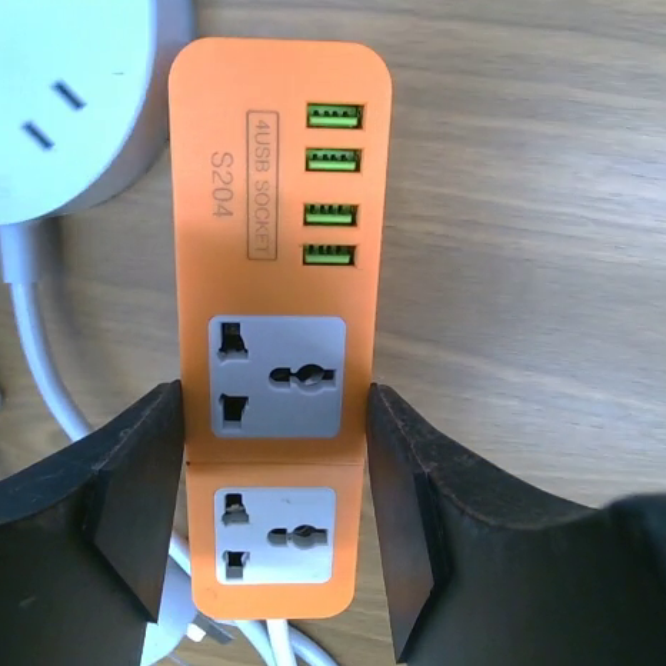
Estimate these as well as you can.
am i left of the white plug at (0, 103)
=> nope
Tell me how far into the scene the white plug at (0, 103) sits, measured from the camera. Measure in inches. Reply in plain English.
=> I'd estimate 5.1 inches.
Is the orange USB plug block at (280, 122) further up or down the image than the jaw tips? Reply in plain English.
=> The orange USB plug block at (280, 122) is further up in the image.
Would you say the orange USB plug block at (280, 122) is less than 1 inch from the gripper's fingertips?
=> nope
